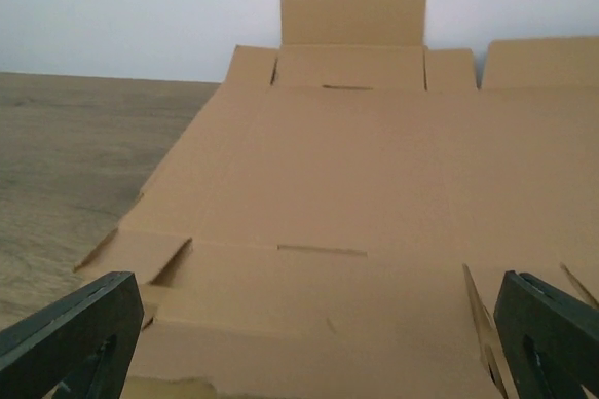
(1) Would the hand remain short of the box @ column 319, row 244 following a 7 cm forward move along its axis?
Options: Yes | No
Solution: Yes
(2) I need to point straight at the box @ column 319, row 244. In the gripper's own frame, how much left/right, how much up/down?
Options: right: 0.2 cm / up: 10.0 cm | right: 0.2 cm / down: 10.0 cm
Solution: right: 0.2 cm / down: 10.0 cm
